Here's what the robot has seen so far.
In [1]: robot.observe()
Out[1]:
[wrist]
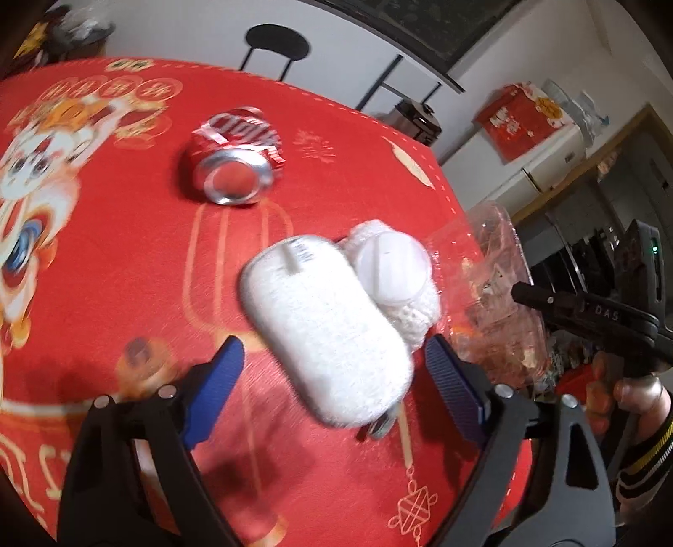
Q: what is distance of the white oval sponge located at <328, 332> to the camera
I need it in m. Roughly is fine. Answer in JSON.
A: {"value_m": 0.18}
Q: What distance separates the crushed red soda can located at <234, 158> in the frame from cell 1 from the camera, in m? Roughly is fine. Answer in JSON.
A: {"value_m": 0.18}
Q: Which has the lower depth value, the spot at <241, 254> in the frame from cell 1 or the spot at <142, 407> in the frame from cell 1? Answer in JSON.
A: {"value": "spot at <142, 407> in the frame from cell 1"}
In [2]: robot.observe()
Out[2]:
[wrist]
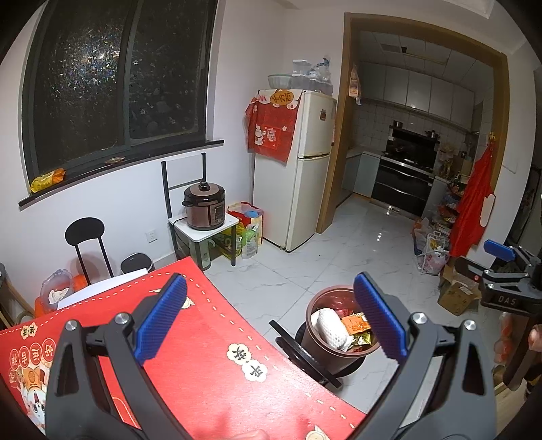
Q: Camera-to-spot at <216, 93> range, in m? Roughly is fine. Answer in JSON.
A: {"value_m": 1.34}
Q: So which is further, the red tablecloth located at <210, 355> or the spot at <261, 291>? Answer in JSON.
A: {"value": "spot at <261, 291>"}
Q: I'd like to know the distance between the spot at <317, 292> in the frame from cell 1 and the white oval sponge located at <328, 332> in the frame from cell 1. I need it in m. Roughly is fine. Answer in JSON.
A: {"value_m": 0.03}
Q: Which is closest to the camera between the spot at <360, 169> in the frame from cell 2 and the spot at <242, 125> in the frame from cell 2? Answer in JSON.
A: {"value": "spot at <242, 125> in the frame from cell 2"}
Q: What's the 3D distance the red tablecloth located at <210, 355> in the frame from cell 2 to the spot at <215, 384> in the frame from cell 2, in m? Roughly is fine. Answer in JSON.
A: {"value_m": 0.07}
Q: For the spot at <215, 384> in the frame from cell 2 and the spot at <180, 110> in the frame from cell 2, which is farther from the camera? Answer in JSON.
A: {"value": "spot at <180, 110> in the frame from cell 2"}
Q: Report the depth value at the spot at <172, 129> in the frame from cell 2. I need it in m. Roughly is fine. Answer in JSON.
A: {"value_m": 1.35}
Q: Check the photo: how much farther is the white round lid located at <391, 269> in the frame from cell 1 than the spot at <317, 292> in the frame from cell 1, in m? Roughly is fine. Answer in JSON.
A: {"value_m": 0.03}
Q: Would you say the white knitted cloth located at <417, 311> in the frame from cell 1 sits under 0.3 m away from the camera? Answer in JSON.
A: {"value": true}
